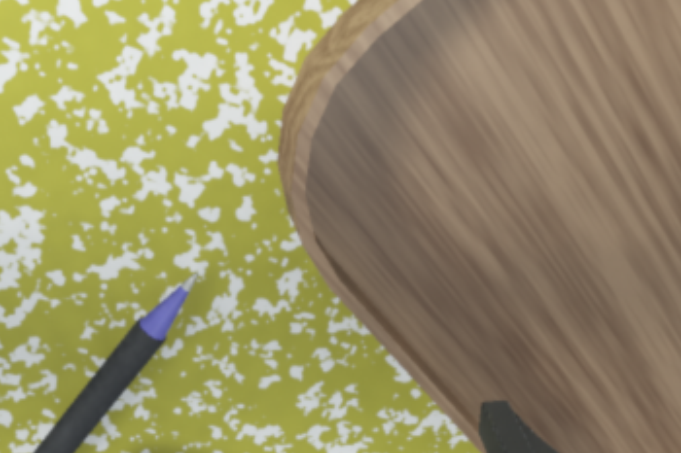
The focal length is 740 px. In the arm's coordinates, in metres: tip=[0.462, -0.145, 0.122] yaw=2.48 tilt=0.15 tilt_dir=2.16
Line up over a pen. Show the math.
Pen: at (76, 424)
Spot straight below the gripper: (211, 261)
Error right in the image ≈ -0.039 m
Error up in the image ≈ -0.041 m
Image right, in the arm's axes = (cos(yaw), sin(yaw)) = (cos(2.48), sin(2.48)) = (-0.789, 0.614)
Image up, in the arm's axes = (-sin(yaw), cos(yaw)) = (-0.614, -0.789)
Move = error right · image right + error up · image up = -0.039 · (-0.789, 0.614) + (-0.041) · (-0.614, -0.789) = (0.056, 0.008) m
New position = tip + move = (0.462, -0.145) + (0.056, 0.008) = (0.518, -0.137) m
Length of the move = √(0.056² + 0.008²) = 0.057 m
Lined up already (within 0.02 m)? 0.057 ≥ 0.02, so no
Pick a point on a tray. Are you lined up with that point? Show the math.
Tray: at (643, 172)
Spot straight below the gripper: (211, 261)
Error right in the image ≈ 0.115 m
Error up in the image ≈ 0.018 m
Image right, in the arm's axes = (cos(yaw), sin(yaw)) = (cos(2.48), sin(2.48)) = (-0.789, 0.614)
Image up, in the arm's axes = (-sin(yaw), cos(yaw)) = (-0.614, -0.789)
Move = error right · image right + error up · image up = 0.115 · (-0.789, 0.614) + 0.018 · (-0.614, -0.789) = (-0.102, 0.056) m
New position = tip + move = (0.462, -0.145) + (-0.102, 0.056) = (0.360, -0.089) m
Length of the move = √((-0.102)² + 0.056²) = 0.116 m
Lined up (within 0.02 m)? 0.116 ≥ 0.02, so no
